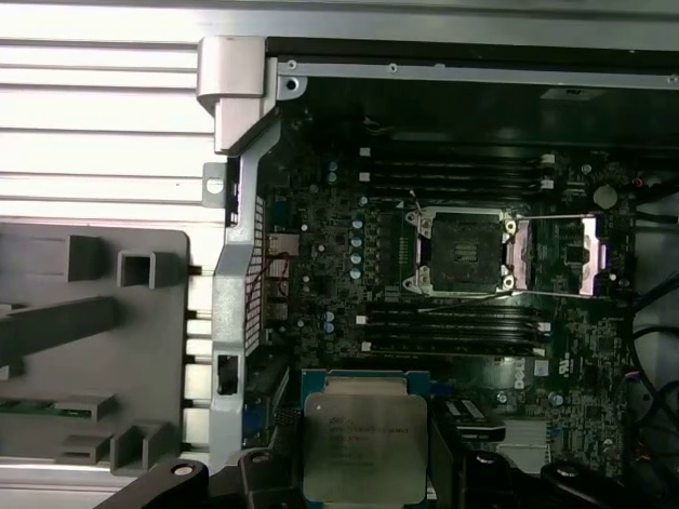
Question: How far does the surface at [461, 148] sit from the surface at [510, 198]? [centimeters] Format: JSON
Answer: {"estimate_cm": 5.9}

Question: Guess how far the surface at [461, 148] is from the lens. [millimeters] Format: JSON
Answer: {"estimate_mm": 357}

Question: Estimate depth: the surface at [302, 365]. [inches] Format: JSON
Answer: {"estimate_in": 14.2}

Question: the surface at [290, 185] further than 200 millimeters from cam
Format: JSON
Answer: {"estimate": true}

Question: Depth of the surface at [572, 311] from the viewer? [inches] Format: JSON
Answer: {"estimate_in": 14.1}

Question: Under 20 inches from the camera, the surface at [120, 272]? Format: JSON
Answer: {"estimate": true}

